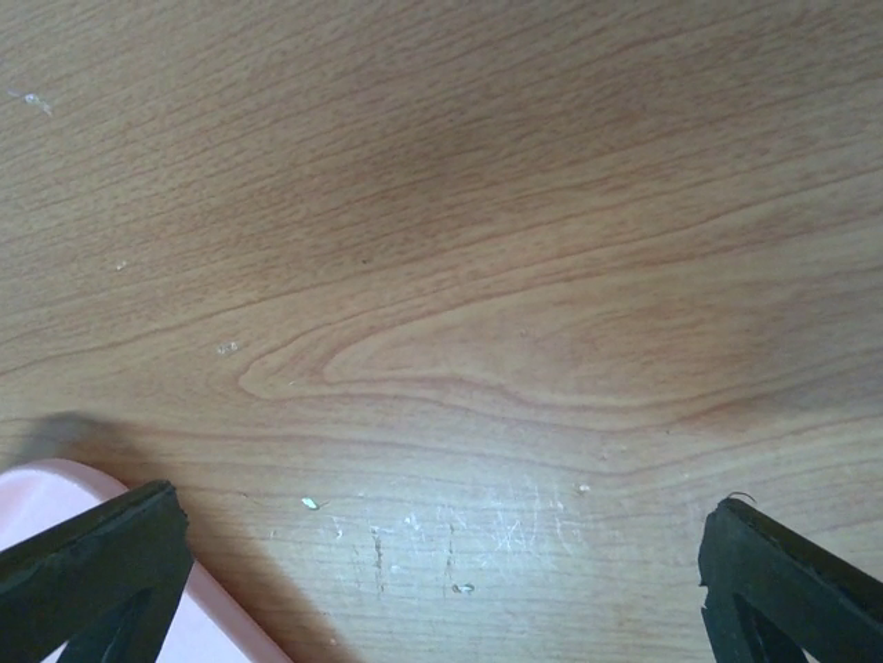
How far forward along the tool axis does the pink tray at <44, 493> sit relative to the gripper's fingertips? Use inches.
about 2.2 inches
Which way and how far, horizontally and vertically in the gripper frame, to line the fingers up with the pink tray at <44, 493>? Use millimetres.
128 millimetres to the left / 48 millimetres down
